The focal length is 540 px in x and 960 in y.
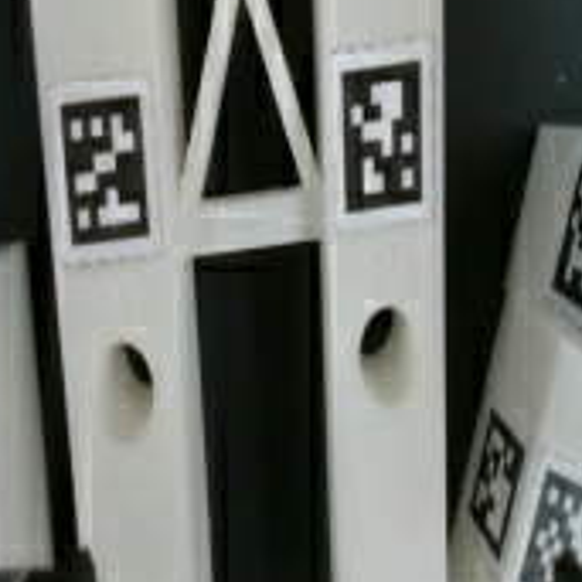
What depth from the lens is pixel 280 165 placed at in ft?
0.545

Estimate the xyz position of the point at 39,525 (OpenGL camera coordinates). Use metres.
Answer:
(-0.079, -0.042, -0.168)

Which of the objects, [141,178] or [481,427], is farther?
[481,427]

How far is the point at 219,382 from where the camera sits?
0.172 metres

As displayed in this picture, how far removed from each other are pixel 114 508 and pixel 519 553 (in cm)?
11.1

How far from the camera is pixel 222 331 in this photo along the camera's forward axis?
0.559 ft

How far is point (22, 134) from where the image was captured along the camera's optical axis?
163 millimetres

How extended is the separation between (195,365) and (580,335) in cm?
10.5

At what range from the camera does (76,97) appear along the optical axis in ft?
0.440

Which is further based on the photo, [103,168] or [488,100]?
[488,100]

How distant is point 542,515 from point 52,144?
140 millimetres

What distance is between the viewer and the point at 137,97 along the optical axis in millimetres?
135

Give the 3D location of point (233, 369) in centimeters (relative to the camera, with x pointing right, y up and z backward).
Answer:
(-1.9, -1.4, -17.2)

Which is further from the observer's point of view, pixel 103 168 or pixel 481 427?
pixel 481 427

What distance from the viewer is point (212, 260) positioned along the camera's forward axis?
0.168m

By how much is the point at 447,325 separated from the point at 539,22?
5.8 centimetres

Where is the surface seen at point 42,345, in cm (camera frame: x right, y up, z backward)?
(-7.9, -1.0, -17.0)

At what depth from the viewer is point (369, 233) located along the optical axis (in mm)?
139

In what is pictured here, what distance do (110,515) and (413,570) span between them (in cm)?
8.3

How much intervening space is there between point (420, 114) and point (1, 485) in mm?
126

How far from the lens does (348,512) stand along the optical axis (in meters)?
0.146
